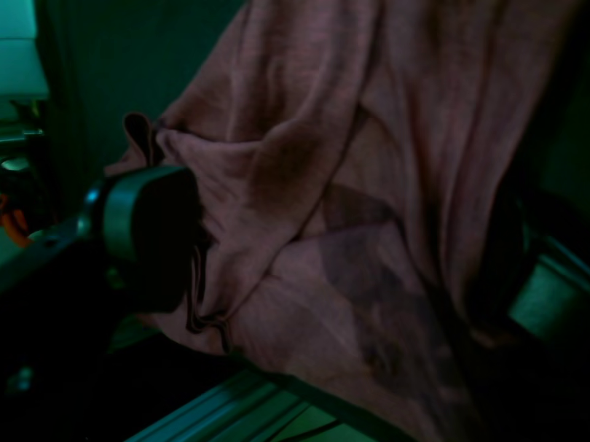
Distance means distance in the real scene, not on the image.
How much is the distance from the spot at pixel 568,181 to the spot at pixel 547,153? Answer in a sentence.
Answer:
distance from the spot at pixel 568,181 to the spot at pixel 547,153 is roughly 0.8 centimetres
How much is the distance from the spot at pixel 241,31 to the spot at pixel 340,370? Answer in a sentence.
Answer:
distance from the spot at pixel 241,31 to the spot at pixel 340,370 is roughly 14.7 centimetres
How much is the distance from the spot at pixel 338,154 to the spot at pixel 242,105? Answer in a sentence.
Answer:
distance from the spot at pixel 338,154 to the spot at pixel 242,105 is roughly 5.2 centimetres
